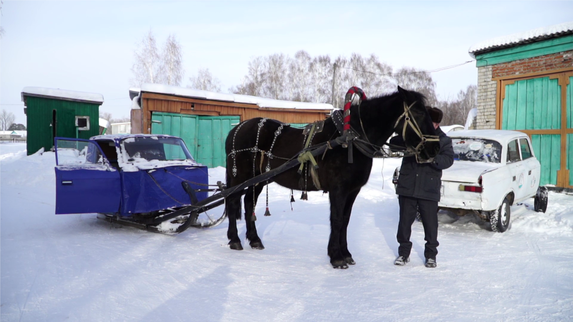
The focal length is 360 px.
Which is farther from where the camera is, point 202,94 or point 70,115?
point 70,115

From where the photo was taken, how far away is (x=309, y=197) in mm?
9922

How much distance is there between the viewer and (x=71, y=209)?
17.5 ft

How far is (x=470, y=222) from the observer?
22.8 feet

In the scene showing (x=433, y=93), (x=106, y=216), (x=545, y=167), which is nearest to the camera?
(x=106, y=216)

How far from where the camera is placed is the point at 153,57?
31.0 m

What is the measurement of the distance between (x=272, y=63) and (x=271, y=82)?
2.27m

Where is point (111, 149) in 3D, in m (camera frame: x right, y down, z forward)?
(-3.35, -0.23, 6.86)

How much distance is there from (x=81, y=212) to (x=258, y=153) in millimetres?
2861

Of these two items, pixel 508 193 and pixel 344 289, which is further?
pixel 508 193

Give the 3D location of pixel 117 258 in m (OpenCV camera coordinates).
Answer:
(-2.16, 1.25, 4.59)

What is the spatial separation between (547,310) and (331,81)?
36.4 meters

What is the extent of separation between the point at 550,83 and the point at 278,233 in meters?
9.22

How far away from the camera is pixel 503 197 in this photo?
6.07 metres

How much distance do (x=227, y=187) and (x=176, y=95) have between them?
926 centimetres

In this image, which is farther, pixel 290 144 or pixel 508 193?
pixel 508 193

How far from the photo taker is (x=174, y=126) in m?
14.0

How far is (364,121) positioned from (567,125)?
8840mm

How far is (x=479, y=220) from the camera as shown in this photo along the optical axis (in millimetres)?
7016

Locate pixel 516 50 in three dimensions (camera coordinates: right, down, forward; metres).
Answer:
(6.73, -3.23, 10.53)

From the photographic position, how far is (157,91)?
43.7 feet

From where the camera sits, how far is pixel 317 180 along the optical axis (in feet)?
14.7

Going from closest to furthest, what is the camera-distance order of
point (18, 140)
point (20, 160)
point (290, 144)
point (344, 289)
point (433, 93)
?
point (344, 289), point (290, 144), point (20, 160), point (433, 93), point (18, 140)
